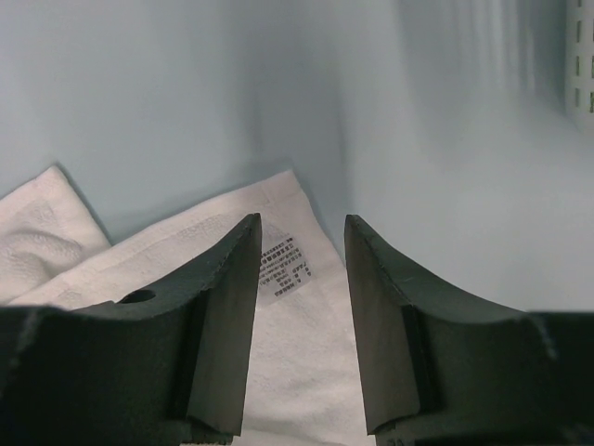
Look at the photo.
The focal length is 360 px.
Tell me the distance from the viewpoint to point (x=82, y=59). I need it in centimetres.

16

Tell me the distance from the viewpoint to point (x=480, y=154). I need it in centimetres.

16

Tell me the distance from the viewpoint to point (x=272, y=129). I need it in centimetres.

16

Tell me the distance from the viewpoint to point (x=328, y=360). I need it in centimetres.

19

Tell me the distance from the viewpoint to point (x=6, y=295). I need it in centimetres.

20

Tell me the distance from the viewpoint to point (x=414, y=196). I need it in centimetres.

17

